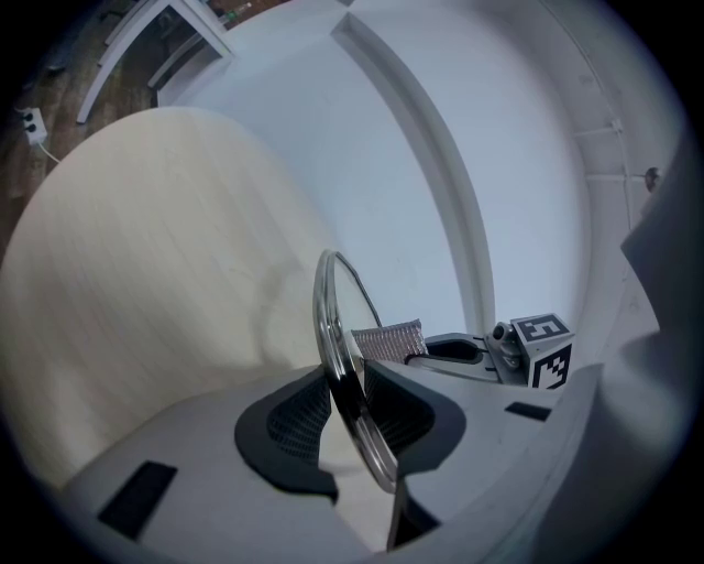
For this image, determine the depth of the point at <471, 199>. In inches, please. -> 28 in.
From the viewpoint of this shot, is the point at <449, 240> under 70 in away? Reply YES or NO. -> YES
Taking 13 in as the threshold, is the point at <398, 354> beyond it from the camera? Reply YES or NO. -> NO
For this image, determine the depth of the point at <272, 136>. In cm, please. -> It's about 68 cm away.
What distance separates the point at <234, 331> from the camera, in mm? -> About 98 mm.
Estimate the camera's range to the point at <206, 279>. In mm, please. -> About 91 mm from the camera.
